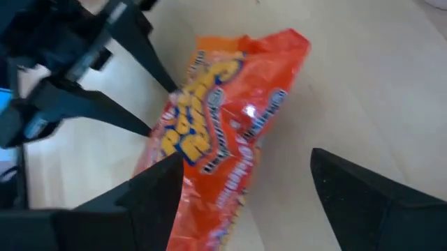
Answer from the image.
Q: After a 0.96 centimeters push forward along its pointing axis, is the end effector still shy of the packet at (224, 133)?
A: Yes.
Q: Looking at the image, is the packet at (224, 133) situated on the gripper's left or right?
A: left
